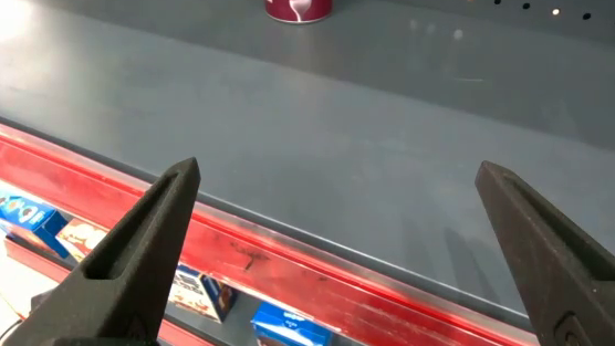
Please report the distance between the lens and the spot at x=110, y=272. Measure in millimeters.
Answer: 80mm
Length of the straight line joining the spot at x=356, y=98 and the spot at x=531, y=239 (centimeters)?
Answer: 20.4cm
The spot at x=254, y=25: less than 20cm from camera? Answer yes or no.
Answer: no
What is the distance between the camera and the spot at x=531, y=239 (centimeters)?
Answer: 9.1cm
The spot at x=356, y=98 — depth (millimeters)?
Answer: 280mm
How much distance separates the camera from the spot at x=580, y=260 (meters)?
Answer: 0.083m
